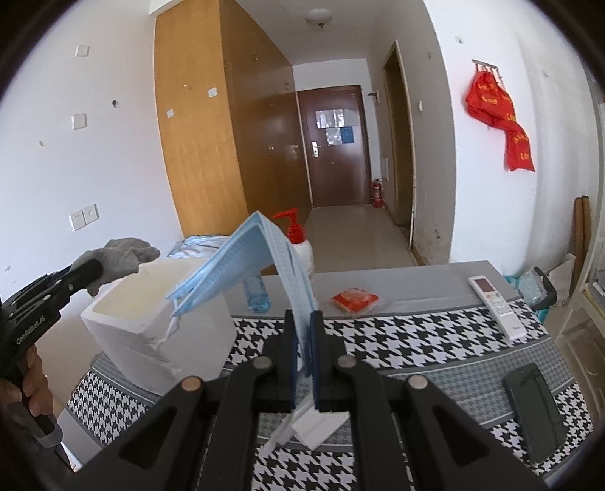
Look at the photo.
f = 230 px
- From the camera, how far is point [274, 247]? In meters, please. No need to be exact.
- 0.12 m
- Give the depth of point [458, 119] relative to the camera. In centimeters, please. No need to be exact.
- 87 cm
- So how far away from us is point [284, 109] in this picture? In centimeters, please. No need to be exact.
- 240 cm
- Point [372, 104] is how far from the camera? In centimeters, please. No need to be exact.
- 296 cm
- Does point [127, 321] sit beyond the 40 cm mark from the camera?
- No
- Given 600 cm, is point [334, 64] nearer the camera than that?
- Yes
